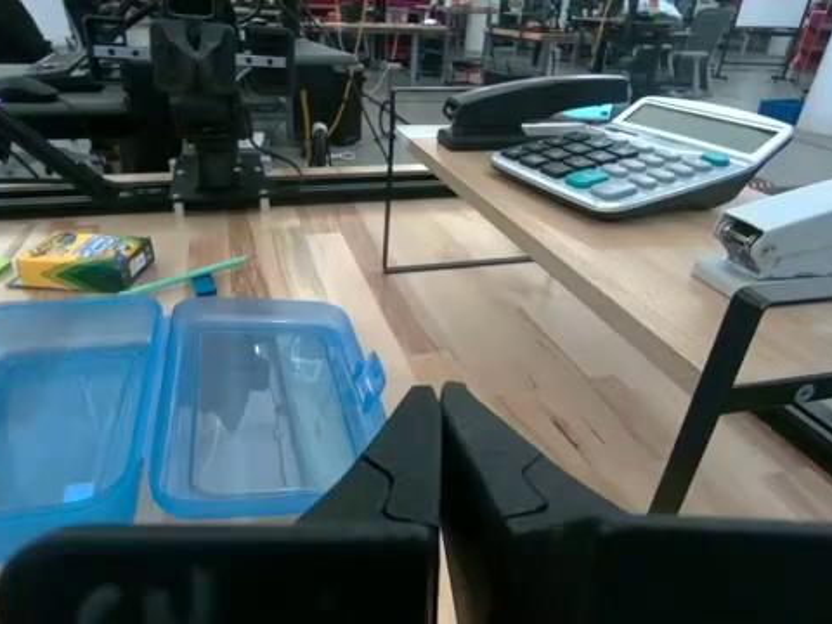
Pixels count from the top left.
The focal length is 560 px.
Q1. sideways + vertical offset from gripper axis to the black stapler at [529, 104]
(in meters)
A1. right: 0.111 m, up: 0.056 m

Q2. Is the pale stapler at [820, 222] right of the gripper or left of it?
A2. right

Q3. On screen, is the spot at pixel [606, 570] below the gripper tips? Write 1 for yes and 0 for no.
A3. 1

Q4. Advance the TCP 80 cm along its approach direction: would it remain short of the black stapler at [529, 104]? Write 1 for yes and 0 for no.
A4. 0

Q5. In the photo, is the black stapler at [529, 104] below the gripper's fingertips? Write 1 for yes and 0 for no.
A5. 0

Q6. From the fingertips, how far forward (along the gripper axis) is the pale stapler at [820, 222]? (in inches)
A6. 4.9 in

